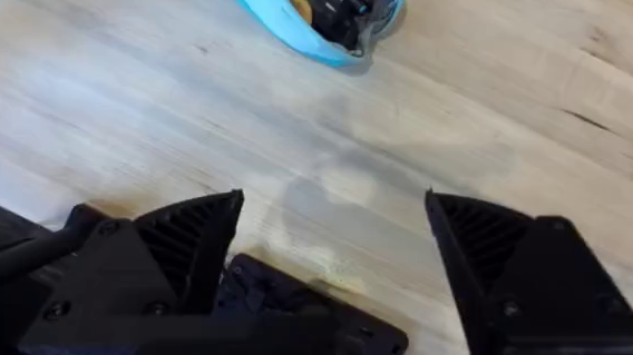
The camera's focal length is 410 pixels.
The distance from the open bag @ 315,10 to point 436,36 is 12.2 centimeters.
Seen from the camera, the open bag @ 315,10 lies at a depth of 36.9 centimeters.
Measured from the camera, point 439,146 is 40.6 centimeters away.
